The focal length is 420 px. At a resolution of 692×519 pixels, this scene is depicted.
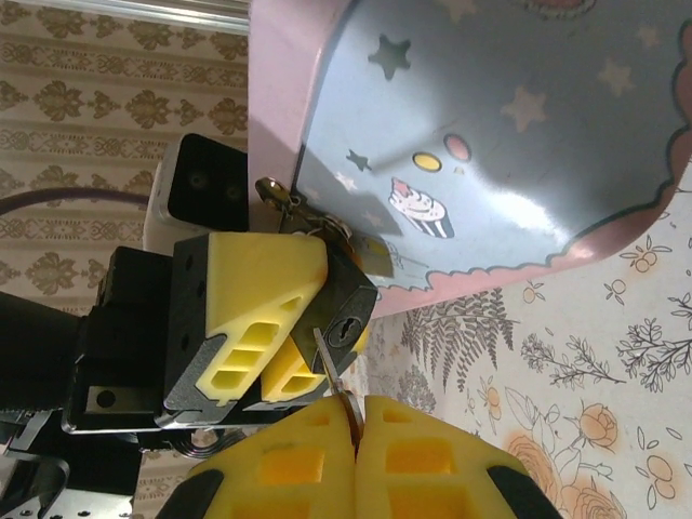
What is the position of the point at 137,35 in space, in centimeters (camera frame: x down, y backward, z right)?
(-38.7, -72.2, -36.4)

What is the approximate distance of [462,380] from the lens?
27.3 centimetres

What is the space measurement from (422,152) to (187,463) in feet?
2.44

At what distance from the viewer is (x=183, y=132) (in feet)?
2.39

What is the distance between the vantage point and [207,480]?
61 mm

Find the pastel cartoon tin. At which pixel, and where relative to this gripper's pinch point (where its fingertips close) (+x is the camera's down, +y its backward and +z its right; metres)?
(508, 141), offset (-0.053, 0.033, 0.022)

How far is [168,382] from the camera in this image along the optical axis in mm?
125

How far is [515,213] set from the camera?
69mm

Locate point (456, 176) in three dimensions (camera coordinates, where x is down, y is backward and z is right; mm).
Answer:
(-14, -70, 18)

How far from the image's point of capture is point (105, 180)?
2.270ft

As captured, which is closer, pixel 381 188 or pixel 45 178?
pixel 381 188

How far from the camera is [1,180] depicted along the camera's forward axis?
0.66 m

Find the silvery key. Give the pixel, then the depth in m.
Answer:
[329, 359], 0.105 m

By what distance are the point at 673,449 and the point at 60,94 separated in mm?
862

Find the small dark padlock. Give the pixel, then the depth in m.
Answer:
(355, 301), 0.110 m

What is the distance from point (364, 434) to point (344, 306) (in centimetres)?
4.0

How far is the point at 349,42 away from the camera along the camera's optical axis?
6.2 cm

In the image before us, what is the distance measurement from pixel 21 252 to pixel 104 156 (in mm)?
197

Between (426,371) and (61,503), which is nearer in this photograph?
(61,503)

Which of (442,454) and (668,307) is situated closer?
(442,454)
